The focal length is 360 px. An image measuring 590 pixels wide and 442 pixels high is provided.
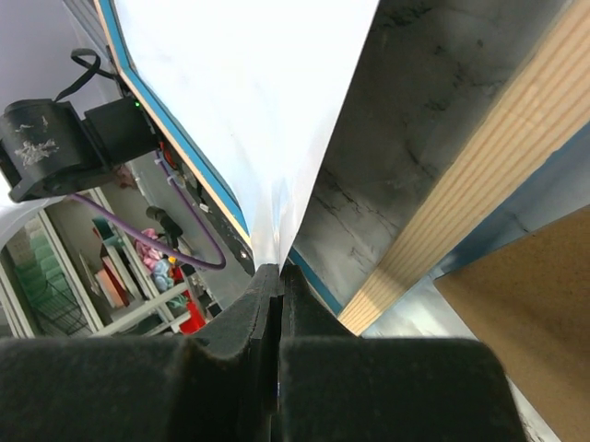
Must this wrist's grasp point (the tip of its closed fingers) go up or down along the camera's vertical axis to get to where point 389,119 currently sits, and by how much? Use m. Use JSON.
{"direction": "up", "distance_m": 0.056}

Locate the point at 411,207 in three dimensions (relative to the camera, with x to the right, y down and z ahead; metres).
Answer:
(0.044, -0.006, 0.138)

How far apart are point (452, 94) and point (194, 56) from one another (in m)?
0.18

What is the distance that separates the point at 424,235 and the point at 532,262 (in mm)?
30

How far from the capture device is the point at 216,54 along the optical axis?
8.11 inches

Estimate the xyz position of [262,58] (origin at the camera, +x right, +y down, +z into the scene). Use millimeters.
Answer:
(-16, -77, 168)

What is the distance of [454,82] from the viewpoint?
0.325 feet

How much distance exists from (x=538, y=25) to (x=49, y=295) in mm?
2398

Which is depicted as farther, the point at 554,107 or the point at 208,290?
the point at 208,290

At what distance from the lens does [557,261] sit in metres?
0.10

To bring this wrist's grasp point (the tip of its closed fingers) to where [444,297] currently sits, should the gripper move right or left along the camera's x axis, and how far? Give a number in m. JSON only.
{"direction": "right", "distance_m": 0.063}

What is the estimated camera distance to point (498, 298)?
0.390 ft

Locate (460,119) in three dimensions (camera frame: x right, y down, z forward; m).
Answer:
(0.047, -0.030, 0.103)

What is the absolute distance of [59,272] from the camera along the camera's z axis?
79.49 inches

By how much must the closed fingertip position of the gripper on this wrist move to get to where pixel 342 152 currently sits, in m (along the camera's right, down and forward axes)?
(0.026, -0.050, 0.008)

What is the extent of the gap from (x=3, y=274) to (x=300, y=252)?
7.549 ft

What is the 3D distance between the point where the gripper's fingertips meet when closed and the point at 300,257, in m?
0.11

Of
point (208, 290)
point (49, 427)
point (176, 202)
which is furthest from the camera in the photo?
point (208, 290)

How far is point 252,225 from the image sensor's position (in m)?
0.25

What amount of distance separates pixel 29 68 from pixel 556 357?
72.1 centimetres

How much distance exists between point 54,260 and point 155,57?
2.21m

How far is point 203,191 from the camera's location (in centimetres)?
38.4

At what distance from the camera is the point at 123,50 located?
329 mm

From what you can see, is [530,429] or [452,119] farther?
[530,429]

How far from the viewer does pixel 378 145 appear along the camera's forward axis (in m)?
0.14

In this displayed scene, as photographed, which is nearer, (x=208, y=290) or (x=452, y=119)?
(x=452, y=119)

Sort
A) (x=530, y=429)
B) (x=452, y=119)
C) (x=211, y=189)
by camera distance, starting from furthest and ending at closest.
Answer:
1. (x=211, y=189)
2. (x=530, y=429)
3. (x=452, y=119)
